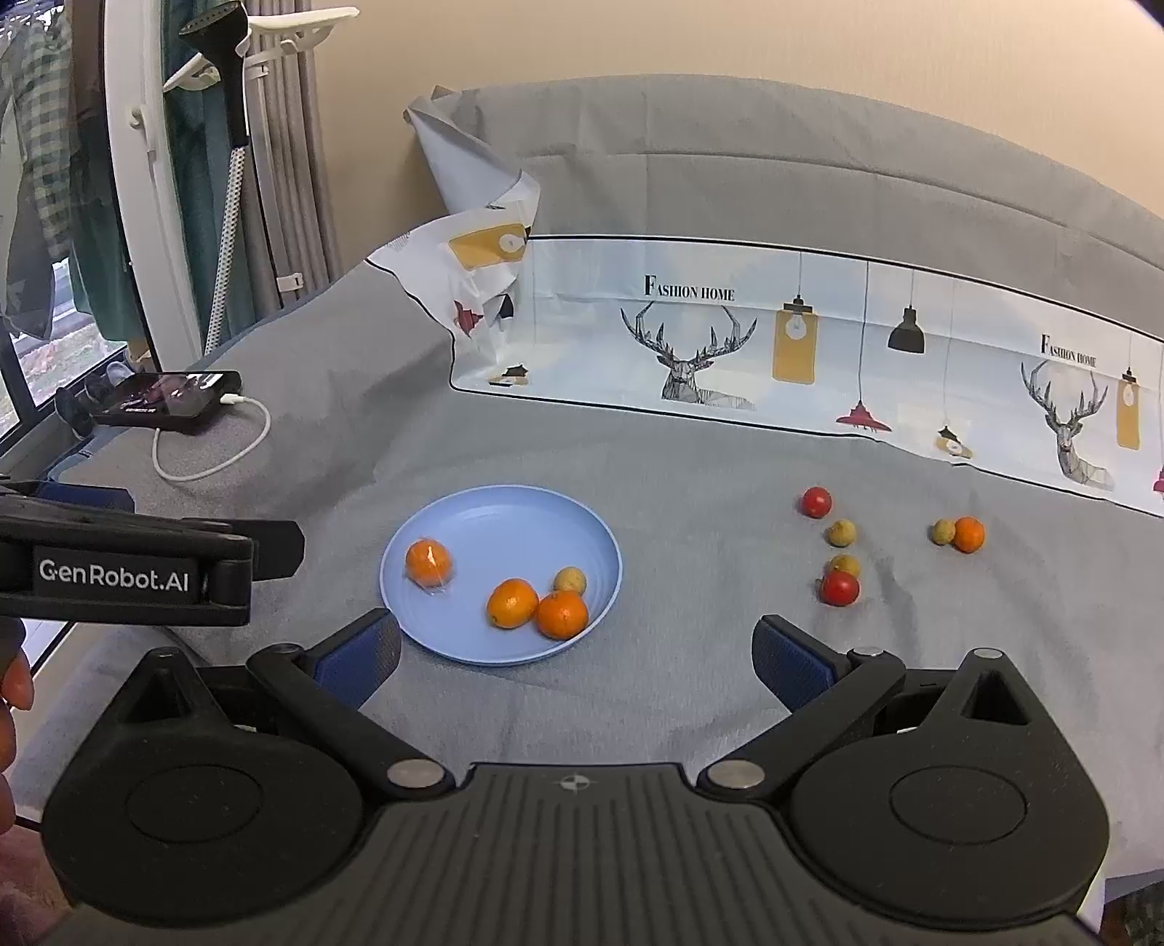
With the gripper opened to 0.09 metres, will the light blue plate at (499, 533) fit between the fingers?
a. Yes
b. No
b
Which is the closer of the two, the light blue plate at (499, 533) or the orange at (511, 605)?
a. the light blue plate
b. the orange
b
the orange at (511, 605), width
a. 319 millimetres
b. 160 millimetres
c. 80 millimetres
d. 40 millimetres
d
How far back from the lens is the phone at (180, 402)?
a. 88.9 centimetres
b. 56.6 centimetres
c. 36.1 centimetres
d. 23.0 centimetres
c
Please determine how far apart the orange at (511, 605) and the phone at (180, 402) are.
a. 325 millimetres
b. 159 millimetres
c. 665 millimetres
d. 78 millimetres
a
